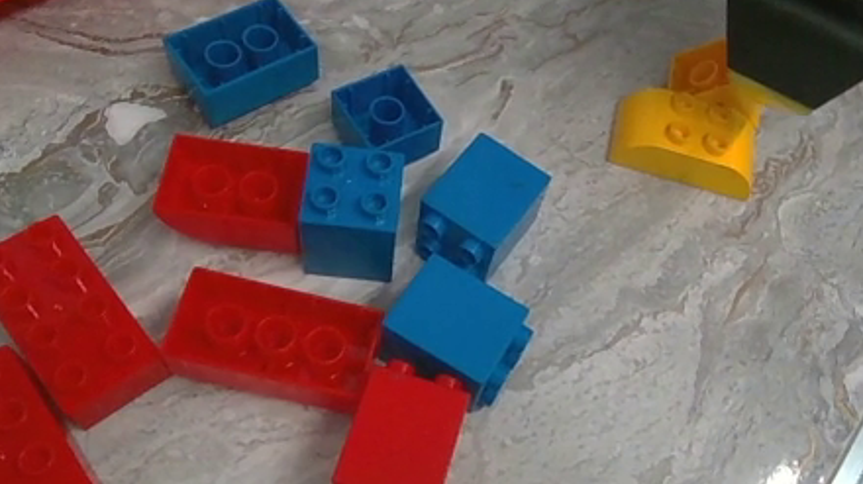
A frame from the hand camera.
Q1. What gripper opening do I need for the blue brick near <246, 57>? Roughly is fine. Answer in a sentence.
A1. The width of the blue brick near <246, 57> is 5 cm.

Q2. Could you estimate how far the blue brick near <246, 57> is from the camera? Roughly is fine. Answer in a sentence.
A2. The blue brick near <246, 57> has a depth from the camera of 30 cm.

